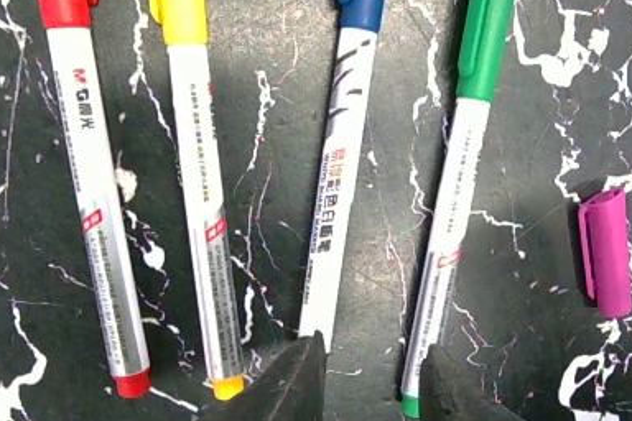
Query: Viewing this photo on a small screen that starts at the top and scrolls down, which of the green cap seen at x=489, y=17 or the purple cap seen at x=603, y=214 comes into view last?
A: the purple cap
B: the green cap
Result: A: the purple cap
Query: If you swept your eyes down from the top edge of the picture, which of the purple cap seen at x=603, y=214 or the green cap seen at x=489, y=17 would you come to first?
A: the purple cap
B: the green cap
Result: B: the green cap
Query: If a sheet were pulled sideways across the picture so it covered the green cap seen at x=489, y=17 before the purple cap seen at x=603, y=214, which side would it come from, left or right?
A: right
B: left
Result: B: left
